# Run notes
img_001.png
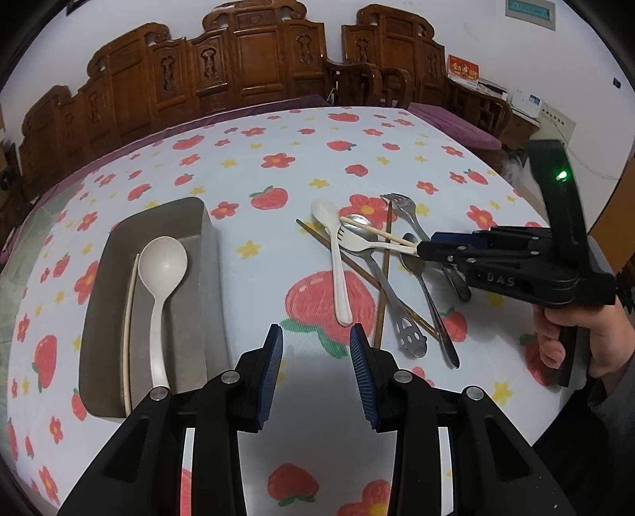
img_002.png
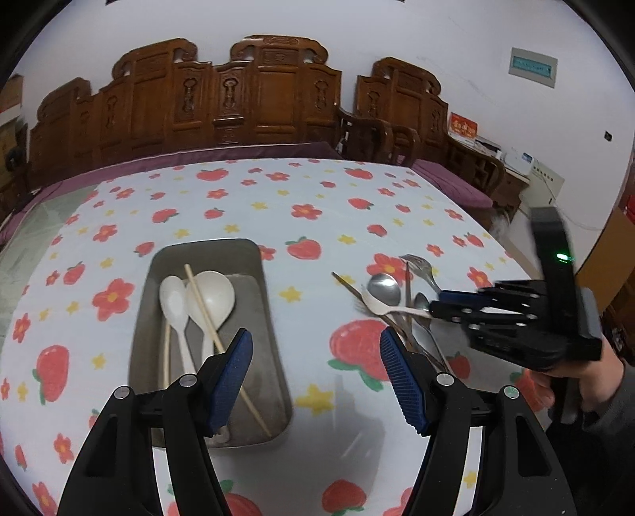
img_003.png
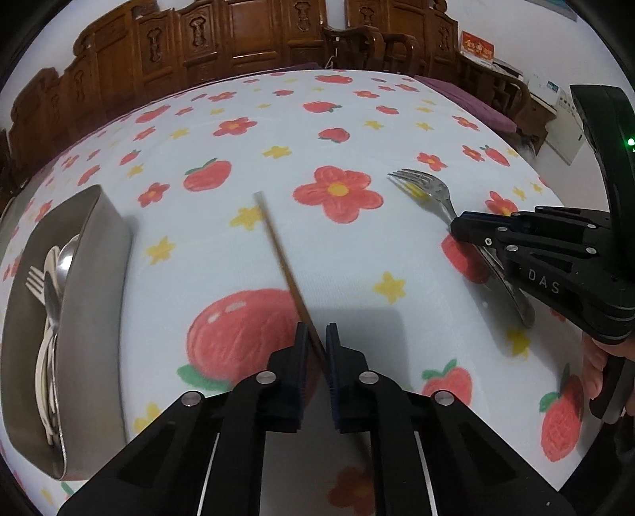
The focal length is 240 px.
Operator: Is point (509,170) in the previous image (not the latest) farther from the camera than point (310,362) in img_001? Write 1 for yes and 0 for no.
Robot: 1
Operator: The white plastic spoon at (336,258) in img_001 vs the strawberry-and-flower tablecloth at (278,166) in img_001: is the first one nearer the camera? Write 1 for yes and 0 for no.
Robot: 1
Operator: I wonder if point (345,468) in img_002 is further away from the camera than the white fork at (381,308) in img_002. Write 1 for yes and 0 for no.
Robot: 0
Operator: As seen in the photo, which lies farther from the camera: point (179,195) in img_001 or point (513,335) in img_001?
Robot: point (179,195) in img_001
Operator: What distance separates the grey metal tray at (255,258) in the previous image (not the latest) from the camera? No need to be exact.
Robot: 11 inches
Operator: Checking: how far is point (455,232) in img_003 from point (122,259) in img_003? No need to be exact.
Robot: 10 inches
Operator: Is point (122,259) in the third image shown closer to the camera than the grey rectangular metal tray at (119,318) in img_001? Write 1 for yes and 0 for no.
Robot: 1
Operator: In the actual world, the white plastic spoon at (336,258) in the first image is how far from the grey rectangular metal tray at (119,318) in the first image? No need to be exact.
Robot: 9 inches
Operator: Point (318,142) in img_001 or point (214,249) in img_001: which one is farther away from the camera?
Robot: point (318,142) in img_001
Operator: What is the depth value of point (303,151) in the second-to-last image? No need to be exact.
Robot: 42 inches
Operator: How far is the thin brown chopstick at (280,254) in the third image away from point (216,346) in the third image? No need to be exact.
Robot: 3 inches
